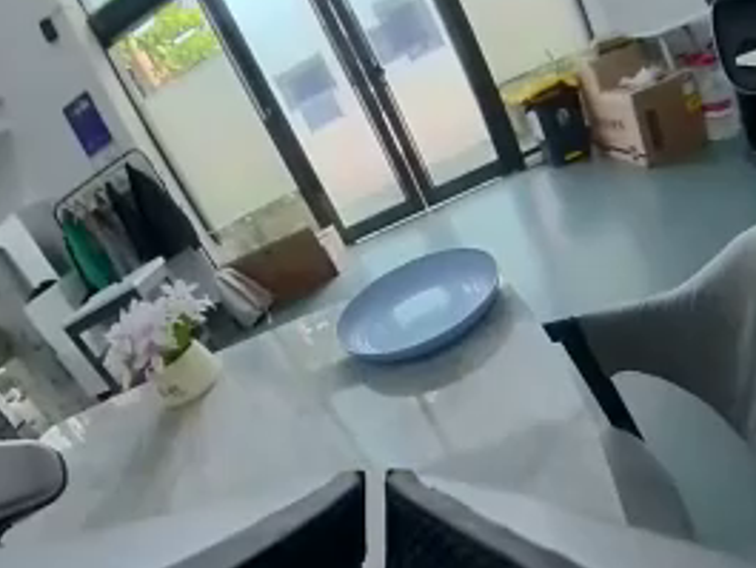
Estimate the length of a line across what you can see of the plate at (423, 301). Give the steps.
True span ~ 23.8 cm
Edge pixels: (344, 347), (497, 270)
Span in the image = sqrt((497 - 344)**2 + (347 - 270)**2) = 171 px
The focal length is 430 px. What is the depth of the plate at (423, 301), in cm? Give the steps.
Distance from the camera = focal length * true span / span in the image = 430 * 23.8 / 171 = 59.8 cm
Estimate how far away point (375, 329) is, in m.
0.624
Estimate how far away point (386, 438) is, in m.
0.410
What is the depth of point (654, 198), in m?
1.947
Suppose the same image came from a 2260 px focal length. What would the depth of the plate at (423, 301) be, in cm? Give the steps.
Distance from the camera = focal length * true span / span in the image = 2260 * 23.8 / 171 = 314.5 cm
